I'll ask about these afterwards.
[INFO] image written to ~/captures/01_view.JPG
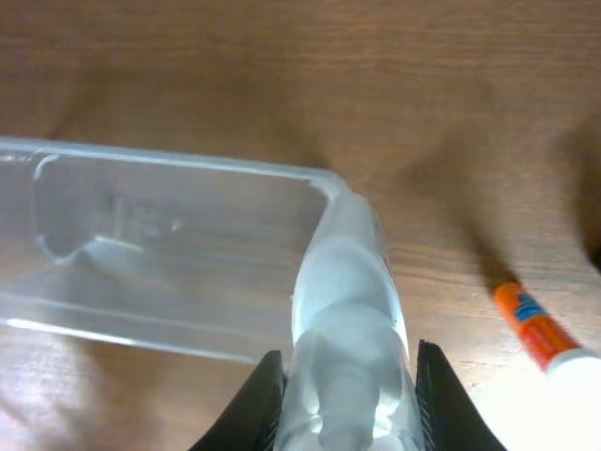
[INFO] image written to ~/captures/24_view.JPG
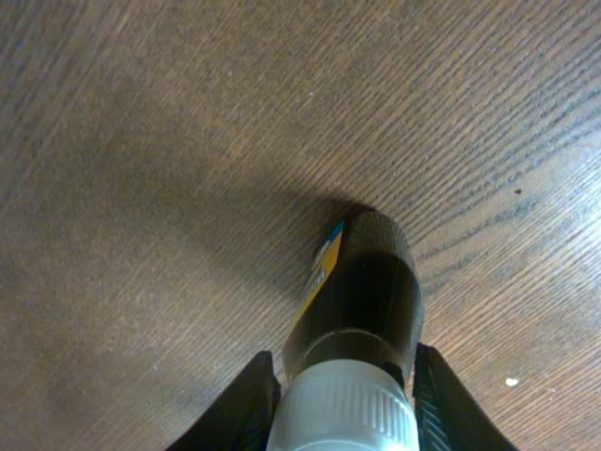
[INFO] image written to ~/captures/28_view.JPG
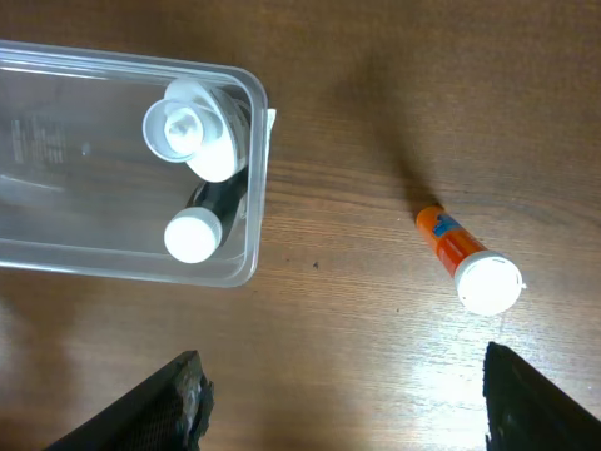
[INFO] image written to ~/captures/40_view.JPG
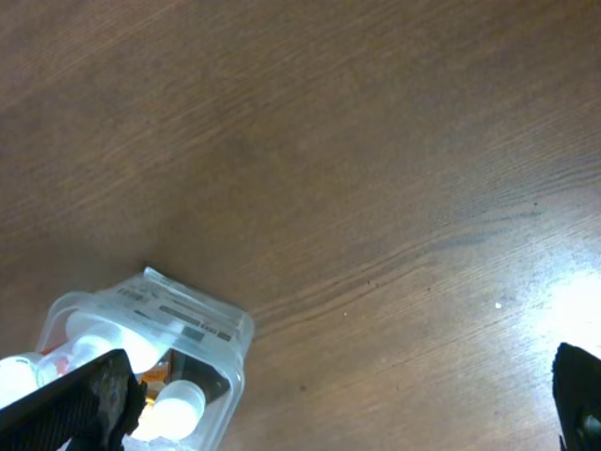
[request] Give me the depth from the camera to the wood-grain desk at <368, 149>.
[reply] 32.4 centimetres
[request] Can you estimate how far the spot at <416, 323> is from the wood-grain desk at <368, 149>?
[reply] 15.6 centimetres
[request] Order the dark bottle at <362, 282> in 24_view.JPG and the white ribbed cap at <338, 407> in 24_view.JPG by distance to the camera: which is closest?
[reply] the white ribbed cap
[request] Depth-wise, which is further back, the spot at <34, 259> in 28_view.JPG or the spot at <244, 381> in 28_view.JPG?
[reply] the spot at <244, 381> in 28_view.JPG
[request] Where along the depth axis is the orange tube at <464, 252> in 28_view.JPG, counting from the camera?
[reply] 23.4 centimetres
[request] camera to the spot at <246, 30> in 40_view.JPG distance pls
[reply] 31.5 centimetres
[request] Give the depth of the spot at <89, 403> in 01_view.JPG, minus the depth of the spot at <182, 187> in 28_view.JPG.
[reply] 8.7 centimetres
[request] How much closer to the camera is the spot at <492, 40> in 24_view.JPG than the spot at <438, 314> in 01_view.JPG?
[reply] 20.3 centimetres
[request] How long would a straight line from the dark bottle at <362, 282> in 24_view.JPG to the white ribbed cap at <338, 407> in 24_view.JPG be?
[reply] 4.3 centimetres
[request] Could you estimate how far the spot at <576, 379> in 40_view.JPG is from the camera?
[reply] 7.7 centimetres
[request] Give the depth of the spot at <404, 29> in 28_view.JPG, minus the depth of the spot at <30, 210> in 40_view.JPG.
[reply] -5.7 centimetres
